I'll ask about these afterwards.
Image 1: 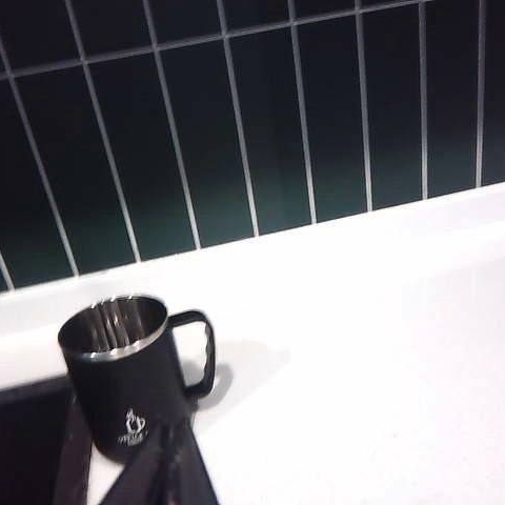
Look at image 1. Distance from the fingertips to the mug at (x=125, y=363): 24.7 centimetres.
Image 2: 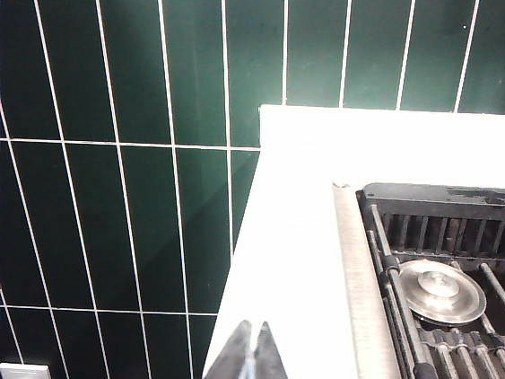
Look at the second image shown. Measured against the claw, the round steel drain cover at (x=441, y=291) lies right.
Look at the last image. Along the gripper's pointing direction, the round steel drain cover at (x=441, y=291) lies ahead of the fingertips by 21.2 centimetres.
